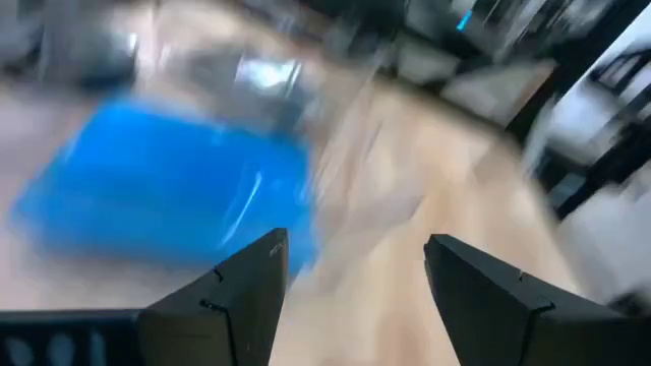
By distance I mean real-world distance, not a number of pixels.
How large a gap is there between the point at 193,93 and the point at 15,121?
0.636 feet

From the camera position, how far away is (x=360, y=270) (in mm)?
347

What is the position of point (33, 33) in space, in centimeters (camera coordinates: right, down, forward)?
(-29.8, -15.4, 32.9)

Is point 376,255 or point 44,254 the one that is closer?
point 44,254

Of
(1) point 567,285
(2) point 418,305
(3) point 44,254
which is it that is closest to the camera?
(3) point 44,254

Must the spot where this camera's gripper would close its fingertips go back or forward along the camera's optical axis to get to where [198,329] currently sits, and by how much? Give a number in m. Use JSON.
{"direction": "back", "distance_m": 0.063}

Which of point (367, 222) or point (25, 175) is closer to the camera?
point (25, 175)

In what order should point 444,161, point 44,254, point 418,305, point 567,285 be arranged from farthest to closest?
point 444,161 > point 567,285 > point 418,305 > point 44,254

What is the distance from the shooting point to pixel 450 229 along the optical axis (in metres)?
0.472

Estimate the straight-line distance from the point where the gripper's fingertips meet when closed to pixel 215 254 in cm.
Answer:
19.2

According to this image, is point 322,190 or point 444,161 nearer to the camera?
point 322,190

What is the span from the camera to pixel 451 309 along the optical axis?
0.088 m

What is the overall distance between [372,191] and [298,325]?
9.63 inches

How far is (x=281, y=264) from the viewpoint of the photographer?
0.305 ft

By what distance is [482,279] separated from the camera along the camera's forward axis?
7.4 cm

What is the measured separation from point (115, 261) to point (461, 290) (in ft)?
0.825

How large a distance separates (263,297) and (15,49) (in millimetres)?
421

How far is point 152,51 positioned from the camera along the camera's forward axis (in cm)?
49.2

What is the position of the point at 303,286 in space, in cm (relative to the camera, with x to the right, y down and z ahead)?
(-2.3, 9.2, 30.4)

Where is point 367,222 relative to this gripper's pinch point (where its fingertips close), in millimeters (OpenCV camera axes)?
(39, 26, 305)

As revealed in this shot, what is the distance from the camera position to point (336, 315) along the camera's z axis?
294 mm

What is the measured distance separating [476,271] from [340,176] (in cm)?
39.3

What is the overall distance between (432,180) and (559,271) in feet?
0.754

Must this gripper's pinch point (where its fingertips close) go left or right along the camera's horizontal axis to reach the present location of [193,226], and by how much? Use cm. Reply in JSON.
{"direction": "left", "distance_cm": 12.3}

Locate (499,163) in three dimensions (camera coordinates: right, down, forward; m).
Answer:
(0.381, -0.051, 0.727)

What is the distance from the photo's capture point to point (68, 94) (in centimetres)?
34.1

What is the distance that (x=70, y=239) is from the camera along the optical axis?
236 millimetres
